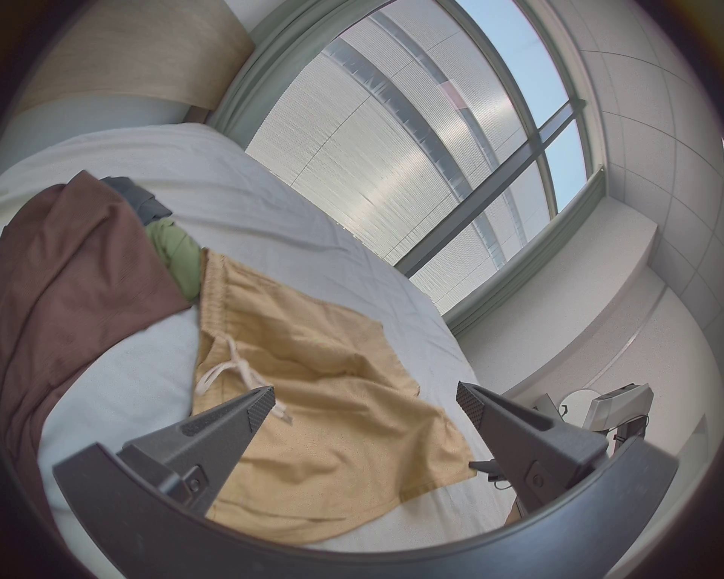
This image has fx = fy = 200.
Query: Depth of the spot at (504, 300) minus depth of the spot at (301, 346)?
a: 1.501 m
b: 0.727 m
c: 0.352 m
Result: a
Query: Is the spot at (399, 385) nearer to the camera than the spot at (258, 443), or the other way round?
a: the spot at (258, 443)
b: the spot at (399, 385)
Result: a
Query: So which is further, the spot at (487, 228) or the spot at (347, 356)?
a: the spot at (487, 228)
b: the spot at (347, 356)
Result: a
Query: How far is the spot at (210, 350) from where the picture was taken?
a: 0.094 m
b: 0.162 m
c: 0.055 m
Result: b
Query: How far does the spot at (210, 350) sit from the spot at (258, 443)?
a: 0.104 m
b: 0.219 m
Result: a
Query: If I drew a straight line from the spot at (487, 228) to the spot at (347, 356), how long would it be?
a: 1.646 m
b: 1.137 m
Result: a
